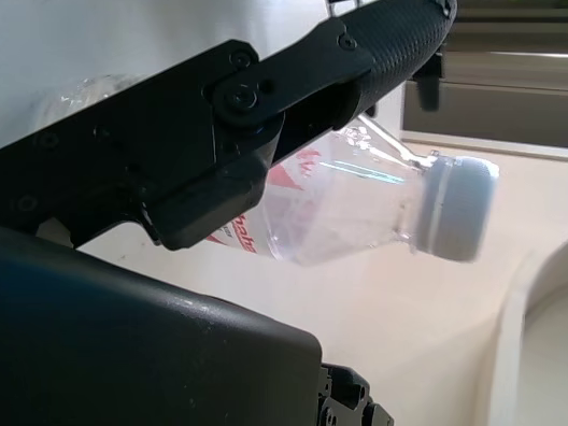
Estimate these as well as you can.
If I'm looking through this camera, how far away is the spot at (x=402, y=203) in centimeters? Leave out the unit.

13.0

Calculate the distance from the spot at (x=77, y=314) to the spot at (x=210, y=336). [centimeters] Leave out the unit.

2.1

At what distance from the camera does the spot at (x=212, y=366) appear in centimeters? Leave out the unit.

6.8

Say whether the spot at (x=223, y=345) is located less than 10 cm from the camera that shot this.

yes

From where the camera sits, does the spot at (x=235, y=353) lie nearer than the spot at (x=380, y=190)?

yes

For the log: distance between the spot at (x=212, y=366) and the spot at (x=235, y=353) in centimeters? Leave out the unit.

0.5

